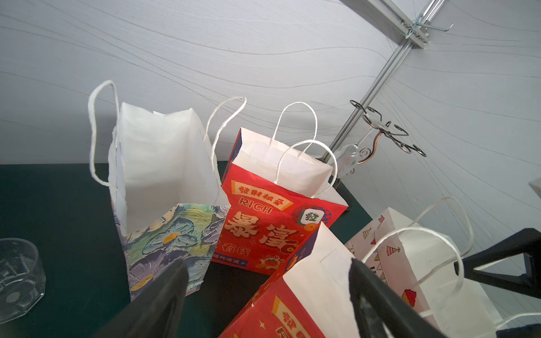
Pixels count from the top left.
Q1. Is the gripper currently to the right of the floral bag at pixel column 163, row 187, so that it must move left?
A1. Yes

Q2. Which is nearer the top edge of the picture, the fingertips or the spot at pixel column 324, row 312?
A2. The fingertips are nearer the top of the picture than the spot at pixel column 324, row 312.

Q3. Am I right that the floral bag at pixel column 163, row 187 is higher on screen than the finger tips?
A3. Yes.

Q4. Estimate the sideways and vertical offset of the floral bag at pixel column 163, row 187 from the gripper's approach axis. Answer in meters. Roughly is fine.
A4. Move 0.22 meters left and 0.14 meters down.

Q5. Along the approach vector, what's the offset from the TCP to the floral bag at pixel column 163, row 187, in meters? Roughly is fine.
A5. 0.28 meters in the pointing direction.

